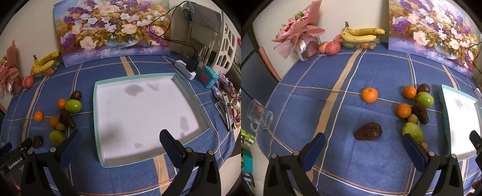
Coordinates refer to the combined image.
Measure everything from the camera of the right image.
Prompt: Check whether the width of the orange at x=370, y=95 is under 2.7 cm. Answer yes or no.
Response: No

Prompt: Check whether the width of the dark avocado at x=368, y=131 is under 1 cm. Answer yes or no.
Response: No

Prompt: Estimate the camera's range to the orange at x=370, y=95. Give it in centimeters. Answer in a sentence.
Response: In this image, the depth of the orange at x=370, y=95 is roughly 20.7 cm.

Prompt: Depth reading at the small yellowish fruit at x=412, y=118? Give it in centimeters. Answer in a sentence.
Response: By my estimate, the small yellowish fruit at x=412, y=118 is 17.6 cm from the camera.

